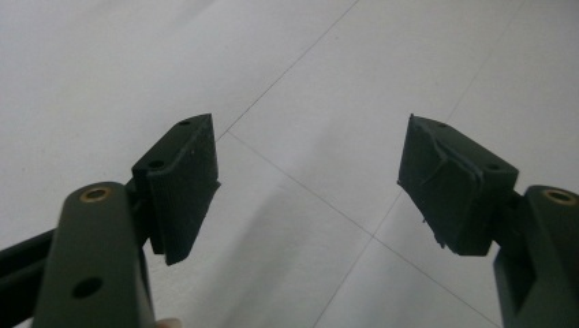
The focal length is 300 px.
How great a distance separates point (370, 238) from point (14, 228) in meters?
0.169

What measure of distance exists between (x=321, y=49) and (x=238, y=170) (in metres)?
0.093

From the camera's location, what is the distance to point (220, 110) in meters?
0.168

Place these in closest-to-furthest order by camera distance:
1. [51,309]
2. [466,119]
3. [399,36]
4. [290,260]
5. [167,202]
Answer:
[51,309]
[167,202]
[290,260]
[466,119]
[399,36]

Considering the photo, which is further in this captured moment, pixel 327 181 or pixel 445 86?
pixel 445 86

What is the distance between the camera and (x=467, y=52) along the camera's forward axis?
182 mm

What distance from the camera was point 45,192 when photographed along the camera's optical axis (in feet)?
0.487

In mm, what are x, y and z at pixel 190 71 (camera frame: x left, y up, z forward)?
(60, 56, 180)

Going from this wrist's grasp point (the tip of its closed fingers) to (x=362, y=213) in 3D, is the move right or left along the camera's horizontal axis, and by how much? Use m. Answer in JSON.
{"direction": "right", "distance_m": 0.030}

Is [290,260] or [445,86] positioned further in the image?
[445,86]

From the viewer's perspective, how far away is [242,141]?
0.159 metres

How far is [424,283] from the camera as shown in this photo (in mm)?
129

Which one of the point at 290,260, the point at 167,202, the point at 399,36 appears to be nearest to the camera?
the point at 167,202

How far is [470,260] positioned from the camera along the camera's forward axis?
13.2 centimetres

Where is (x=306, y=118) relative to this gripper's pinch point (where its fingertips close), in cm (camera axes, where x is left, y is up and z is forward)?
(-0.5, 2.1, 5.7)

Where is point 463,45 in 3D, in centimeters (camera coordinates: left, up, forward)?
(-10.9, 7.4, 18.4)

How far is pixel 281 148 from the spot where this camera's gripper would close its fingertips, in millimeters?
50

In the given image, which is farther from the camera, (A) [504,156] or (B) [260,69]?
(B) [260,69]

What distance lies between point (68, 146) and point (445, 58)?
223mm

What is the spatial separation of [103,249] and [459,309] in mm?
135

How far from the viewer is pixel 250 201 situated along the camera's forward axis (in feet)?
0.477

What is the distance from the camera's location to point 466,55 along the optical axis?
18.1cm

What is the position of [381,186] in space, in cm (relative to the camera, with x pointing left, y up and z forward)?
(-4.6, -1.1, 14.7)

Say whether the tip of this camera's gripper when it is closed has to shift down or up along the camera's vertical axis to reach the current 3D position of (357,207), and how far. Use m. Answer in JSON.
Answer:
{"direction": "down", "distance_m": 0.025}

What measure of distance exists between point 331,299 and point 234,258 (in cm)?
4.6

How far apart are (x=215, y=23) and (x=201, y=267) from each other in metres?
0.153

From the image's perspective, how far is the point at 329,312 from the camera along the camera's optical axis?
4.90 inches
